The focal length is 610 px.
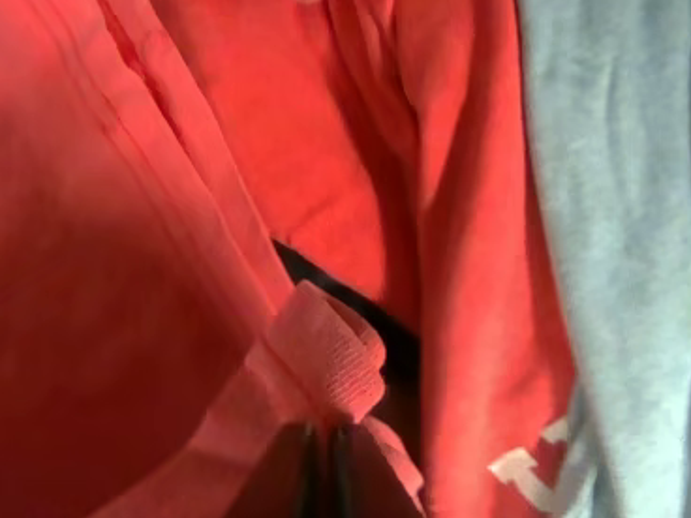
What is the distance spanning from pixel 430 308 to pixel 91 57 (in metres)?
0.124

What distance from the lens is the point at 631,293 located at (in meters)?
0.179

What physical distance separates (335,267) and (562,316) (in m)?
0.071

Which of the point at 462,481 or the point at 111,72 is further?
the point at 462,481

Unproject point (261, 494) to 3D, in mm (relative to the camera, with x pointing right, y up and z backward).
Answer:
(-9, -26, -69)

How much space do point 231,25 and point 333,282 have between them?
87 mm

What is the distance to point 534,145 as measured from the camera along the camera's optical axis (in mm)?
173

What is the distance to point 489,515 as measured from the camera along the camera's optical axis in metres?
0.206

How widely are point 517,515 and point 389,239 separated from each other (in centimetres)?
9.9

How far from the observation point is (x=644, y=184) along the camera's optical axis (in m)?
0.182

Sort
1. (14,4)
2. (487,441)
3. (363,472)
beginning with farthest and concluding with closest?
(487,441), (14,4), (363,472)

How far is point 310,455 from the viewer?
84 mm

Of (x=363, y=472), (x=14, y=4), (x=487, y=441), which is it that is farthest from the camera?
(x=487, y=441)

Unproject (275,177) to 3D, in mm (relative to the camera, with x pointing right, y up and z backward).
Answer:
(-22, 26, -190)

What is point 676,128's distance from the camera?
186 mm

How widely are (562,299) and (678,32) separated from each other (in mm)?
92

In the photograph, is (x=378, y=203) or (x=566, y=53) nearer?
(x=566, y=53)

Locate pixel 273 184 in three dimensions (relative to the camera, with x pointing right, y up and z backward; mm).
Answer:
(-23, 23, -190)

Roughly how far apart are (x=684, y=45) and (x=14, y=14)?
200mm

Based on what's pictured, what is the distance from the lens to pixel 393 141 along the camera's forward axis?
0.193 m

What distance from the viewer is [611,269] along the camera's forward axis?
0.178 metres

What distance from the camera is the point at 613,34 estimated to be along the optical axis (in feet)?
0.579
